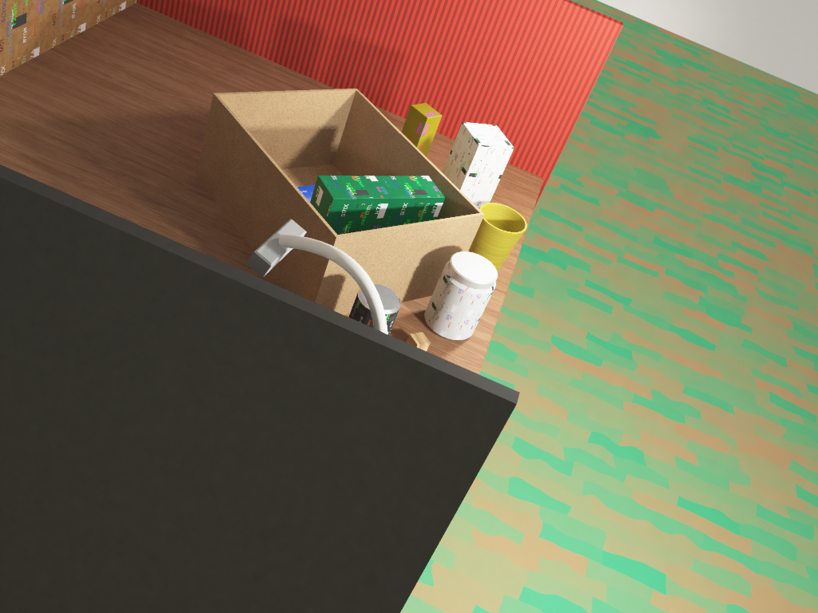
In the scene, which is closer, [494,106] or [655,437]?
[494,106]

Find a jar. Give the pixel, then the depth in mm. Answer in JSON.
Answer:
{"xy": [461, 295], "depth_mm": 1443}

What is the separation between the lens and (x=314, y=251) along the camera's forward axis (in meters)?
1.039

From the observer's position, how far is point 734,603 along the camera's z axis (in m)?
2.166

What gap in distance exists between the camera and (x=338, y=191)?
1.426 meters

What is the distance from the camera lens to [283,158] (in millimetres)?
1719

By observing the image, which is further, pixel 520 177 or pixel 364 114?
pixel 520 177

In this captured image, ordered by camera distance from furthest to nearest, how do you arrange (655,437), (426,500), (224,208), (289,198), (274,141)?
(655,437) > (274,141) > (224,208) > (289,198) > (426,500)

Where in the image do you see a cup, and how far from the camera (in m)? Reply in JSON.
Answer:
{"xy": [497, 239], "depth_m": 1.624}

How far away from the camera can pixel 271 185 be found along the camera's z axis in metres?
1.440

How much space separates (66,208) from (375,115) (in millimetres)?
813

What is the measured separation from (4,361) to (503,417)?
624mm

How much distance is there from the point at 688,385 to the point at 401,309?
1.549m

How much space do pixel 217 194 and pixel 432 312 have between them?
43.3 centimetres

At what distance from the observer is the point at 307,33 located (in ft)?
6.616

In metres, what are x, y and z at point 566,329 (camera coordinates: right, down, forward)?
(0.488, 0.070, 2.813)

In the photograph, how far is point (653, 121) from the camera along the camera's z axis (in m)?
4.359

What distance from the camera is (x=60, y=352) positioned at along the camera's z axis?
3.576ft

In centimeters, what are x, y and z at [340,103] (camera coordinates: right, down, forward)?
(-12.8, -38.2, 171.0)
